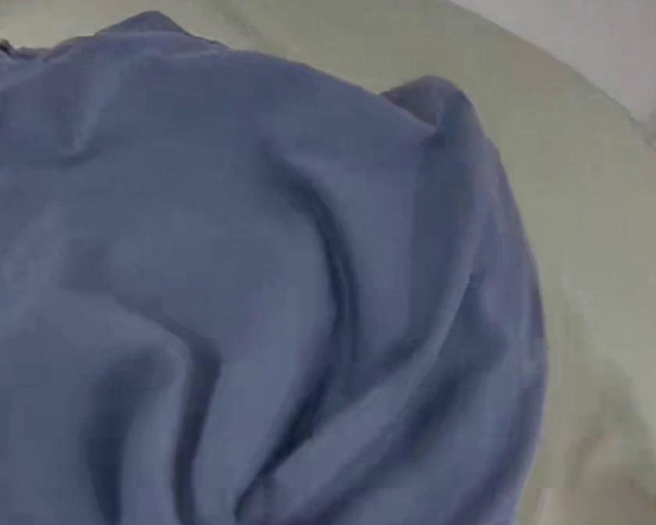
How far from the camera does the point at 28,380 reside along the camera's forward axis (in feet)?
0.317

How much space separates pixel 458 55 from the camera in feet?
1.490

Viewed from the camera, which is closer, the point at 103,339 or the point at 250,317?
the point at 103,339

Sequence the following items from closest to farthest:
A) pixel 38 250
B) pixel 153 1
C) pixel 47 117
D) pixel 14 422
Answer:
pixel 14 422 < pixel 38 250 < pixel 47 117 < pixel 153 1

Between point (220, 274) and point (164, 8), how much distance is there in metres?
0.289

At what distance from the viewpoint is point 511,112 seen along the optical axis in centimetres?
37.3

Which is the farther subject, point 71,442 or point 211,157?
point 211,157

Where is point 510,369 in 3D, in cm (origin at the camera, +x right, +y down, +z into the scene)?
(6.7, 3.3, 15.3)

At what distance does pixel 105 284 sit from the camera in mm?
119

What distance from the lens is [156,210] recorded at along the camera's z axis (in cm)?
14.0

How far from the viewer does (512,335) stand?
16.1 centimetres

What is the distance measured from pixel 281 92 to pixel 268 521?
156 mm

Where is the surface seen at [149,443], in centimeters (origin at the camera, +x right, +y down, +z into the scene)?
(-4.1, 4.2, 9.3)

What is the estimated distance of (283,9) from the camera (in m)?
0.377

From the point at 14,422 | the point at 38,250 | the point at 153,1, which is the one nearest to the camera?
the point at 14,422

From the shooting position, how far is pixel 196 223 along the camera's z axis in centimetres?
14.2

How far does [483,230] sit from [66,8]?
1.105ft

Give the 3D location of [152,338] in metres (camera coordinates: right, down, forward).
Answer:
(-0.045, 0.019, 0.109)

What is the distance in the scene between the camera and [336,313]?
0.466 feet

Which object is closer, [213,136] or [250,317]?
[250,317]

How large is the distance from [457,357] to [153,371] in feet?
0.322

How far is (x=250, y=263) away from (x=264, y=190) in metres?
0.032

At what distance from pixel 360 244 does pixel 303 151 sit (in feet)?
0.136
